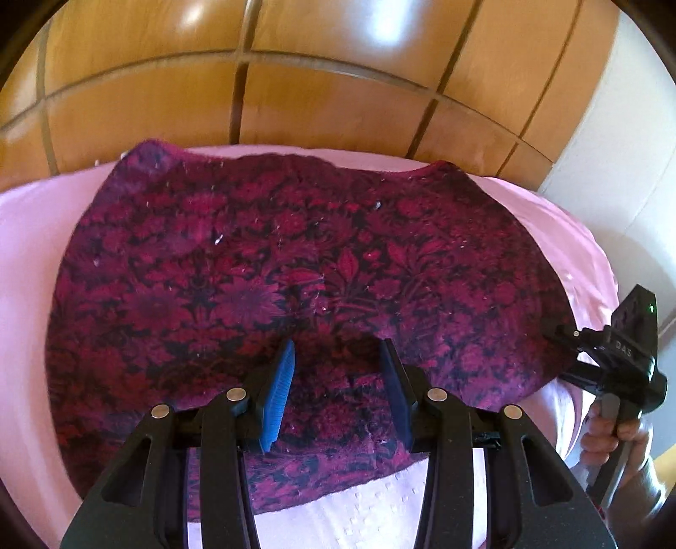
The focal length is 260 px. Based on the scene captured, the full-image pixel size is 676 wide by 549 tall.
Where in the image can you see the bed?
[25, 262]

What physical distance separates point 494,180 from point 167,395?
2.714 feet

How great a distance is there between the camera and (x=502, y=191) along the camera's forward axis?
57.0 centimetres

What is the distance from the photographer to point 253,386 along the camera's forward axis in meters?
0.080

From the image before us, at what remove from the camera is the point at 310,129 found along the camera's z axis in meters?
0.405

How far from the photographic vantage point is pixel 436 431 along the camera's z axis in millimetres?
63

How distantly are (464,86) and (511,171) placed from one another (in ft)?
1.296

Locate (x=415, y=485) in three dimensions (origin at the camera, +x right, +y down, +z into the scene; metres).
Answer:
(0.053, 0.142, 0.134)

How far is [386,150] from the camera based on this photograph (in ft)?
1.610

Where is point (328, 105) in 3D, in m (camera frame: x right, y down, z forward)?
(-0.016, -0.299, 0.371)

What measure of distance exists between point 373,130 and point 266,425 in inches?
20.08

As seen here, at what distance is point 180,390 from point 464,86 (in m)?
0.633

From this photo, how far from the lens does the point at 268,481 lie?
0.085 metres

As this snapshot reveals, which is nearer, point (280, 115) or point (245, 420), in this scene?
point (245, 420)

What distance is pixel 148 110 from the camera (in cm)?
24.9

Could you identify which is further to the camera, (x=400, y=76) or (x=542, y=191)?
(x=542, y=191)

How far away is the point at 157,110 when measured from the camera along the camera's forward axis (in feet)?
0.843
